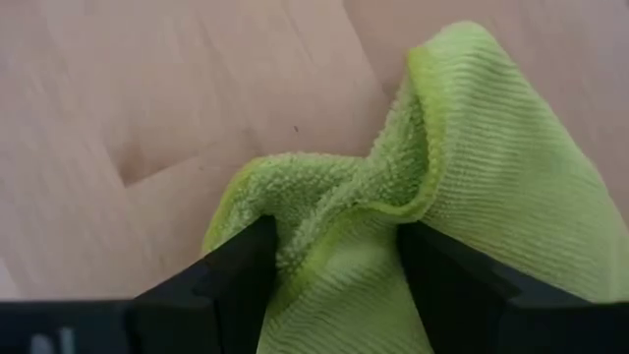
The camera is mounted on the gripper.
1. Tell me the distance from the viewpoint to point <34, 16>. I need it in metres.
0.101 meters.
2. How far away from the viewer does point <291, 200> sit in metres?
0.094 meters.
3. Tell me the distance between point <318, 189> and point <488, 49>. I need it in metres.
0.063 meters.
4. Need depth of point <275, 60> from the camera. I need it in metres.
0.104 meters.
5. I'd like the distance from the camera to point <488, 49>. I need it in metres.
0.090 meters.
